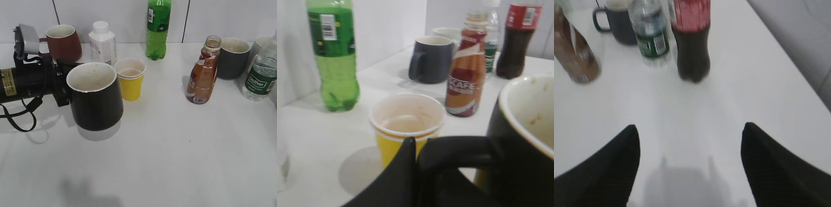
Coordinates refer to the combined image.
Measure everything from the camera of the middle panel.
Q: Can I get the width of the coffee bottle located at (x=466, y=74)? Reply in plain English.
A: 4.8 cm
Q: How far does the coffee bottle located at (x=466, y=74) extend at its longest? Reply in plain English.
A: About 15.6 cm, I think.
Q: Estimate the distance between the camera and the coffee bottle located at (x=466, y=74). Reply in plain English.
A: 30.9 cm.
